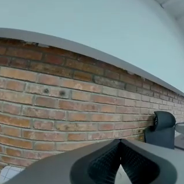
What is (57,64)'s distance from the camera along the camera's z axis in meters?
0.489

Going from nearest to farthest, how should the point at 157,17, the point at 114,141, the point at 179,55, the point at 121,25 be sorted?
1. the point at 114,141
2. the point at 121,25
3. the point at 157,17
4. the point at 179,55

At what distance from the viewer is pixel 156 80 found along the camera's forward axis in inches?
24.34

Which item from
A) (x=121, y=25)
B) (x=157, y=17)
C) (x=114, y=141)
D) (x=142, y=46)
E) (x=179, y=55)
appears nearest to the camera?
(x=114, y=141)

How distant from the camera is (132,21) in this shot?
50.2 cm

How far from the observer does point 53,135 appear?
1.485ft

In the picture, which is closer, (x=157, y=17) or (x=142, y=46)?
(x=142, y=46)

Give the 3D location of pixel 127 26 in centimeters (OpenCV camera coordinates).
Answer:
(20.9, -45.2, 48.3)

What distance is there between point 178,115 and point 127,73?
116.5 centimetres

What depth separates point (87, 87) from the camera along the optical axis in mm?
526

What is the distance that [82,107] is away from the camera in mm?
508

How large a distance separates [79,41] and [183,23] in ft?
8.109

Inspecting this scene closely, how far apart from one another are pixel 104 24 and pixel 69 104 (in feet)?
1.575

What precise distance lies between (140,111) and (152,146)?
0.669 meters

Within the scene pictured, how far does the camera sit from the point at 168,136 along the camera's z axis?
0.570 metres

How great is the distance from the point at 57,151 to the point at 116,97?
1.607ft

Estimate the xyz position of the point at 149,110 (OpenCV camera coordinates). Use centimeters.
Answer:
(51.3, 17.2, 66.7)

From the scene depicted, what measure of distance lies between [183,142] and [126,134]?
2.971ft

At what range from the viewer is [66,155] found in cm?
7.1

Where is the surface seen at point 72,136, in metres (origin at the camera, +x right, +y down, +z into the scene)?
(-0.118, 0.248, 0.478)

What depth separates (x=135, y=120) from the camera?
611mm

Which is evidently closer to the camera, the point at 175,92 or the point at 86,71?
the point at 86,71

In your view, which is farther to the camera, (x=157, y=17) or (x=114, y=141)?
(x=157, y=17)
